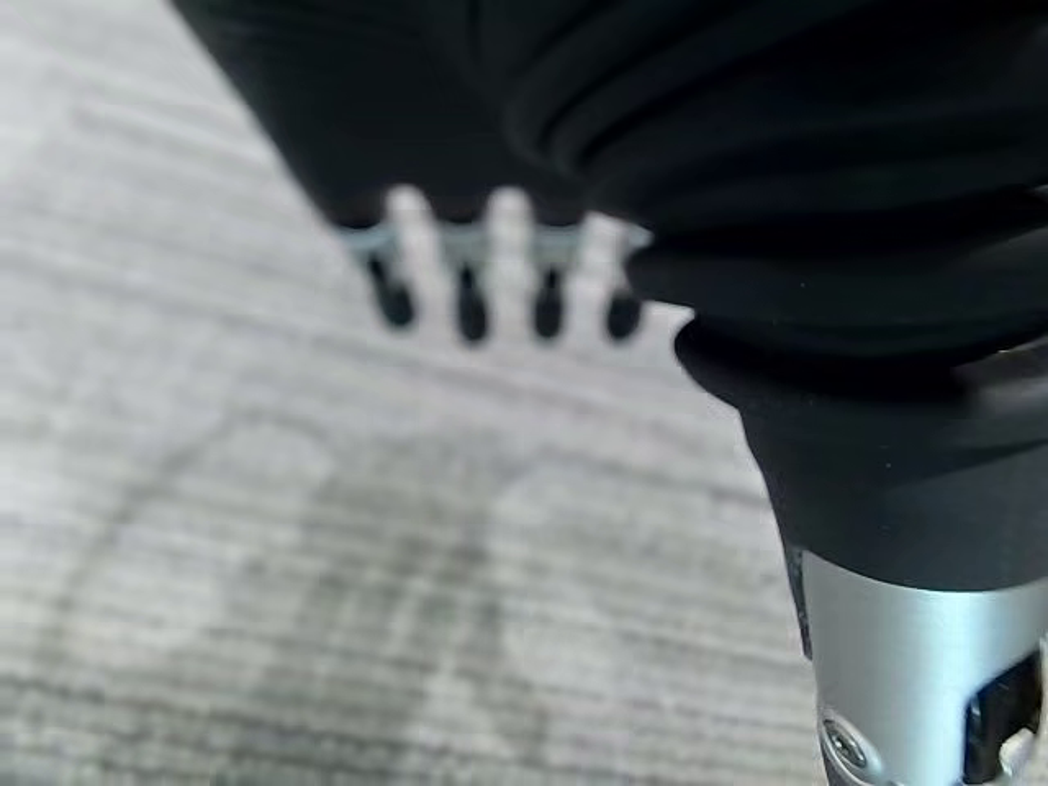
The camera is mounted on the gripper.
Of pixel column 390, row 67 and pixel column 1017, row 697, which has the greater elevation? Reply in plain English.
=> Pixel column 390, row 67 is higher.
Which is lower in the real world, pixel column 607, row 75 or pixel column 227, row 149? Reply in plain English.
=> It's pixel column 227, row 149.
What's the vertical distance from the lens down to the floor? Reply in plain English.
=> It's 214 millimeters up.
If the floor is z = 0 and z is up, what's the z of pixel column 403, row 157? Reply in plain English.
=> Its height is 154 millimeters.
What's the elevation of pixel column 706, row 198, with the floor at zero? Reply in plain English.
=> Its height is 182 millimeters.
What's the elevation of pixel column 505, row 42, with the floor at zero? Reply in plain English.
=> It's 184 millimeters up.
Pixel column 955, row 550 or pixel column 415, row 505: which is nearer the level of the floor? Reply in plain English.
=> Pixel column 415, row 505 is lower.
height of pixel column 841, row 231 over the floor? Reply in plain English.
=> It's 187 millimeters up.
